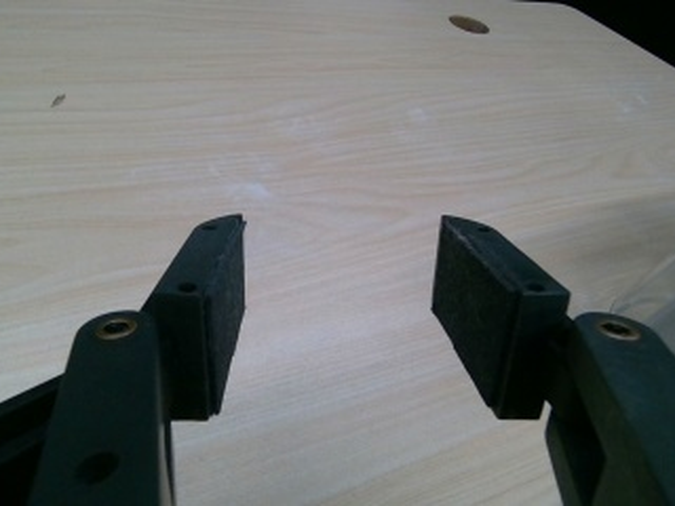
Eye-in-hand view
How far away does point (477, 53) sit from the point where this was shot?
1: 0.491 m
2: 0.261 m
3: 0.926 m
1
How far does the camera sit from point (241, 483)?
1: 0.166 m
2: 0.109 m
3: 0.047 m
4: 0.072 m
1
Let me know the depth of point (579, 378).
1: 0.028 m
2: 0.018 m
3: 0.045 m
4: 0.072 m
4
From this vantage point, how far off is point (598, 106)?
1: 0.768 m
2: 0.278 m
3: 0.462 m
3
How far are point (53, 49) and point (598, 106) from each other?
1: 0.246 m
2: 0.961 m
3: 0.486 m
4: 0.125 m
3
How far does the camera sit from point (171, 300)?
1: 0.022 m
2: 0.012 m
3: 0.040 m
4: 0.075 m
4
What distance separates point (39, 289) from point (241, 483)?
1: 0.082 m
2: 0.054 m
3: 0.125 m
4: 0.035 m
3
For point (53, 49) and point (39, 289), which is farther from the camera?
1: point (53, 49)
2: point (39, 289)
1
